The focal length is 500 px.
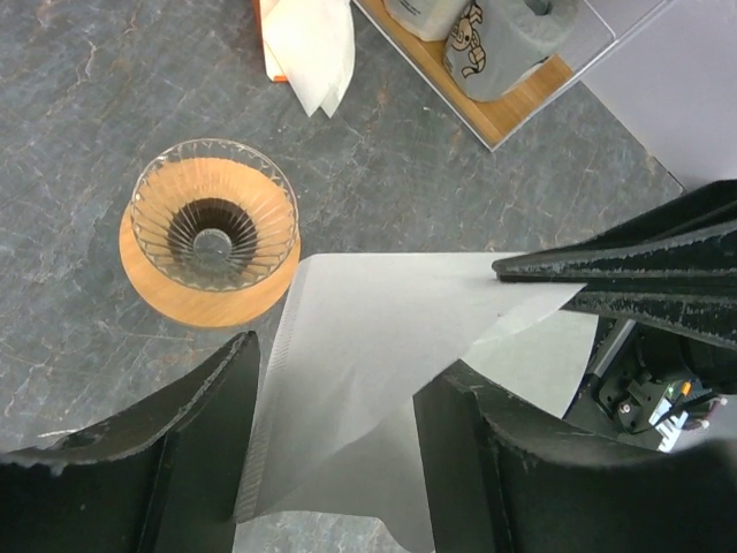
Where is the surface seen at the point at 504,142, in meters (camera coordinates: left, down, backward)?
(-0.169, -0.168, -0.633)

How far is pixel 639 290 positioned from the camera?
127mm

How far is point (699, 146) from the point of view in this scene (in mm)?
717

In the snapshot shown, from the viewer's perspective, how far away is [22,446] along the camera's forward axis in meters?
0.384

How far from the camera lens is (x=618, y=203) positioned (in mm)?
673

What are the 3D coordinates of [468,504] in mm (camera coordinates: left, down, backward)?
(-16, 38, -84)

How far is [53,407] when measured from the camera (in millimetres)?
398

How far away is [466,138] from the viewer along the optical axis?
0.615 metres

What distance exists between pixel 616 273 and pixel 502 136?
0.531 meters

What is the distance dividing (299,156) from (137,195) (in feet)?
0.779

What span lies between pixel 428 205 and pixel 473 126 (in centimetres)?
12.7

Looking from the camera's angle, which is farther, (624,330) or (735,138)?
(735,138)

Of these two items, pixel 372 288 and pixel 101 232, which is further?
pixel 101 232

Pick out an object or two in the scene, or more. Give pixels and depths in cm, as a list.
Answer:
- coffee filter [385, 334]: 14.0 cm
- dripper [213, 230]: 33.7 cm

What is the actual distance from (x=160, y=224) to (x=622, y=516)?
0.326 m

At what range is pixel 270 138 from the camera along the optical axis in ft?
1.727

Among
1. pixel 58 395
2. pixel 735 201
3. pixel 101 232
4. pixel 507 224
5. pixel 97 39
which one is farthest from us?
pixel 507 224

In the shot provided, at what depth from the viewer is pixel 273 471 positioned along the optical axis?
0.423ft
